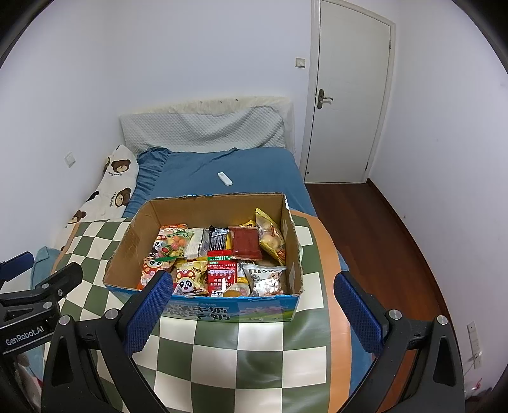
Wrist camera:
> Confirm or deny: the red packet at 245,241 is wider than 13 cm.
No
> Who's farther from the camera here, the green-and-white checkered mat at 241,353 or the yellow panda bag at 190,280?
Probably the yellow panda bag.
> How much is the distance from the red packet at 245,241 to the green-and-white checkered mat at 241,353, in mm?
Approximately 214 mm.
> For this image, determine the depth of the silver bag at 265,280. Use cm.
33.0 cm.
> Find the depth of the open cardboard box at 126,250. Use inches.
Roughly 13.5 in.
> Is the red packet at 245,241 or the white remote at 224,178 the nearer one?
The red packet.
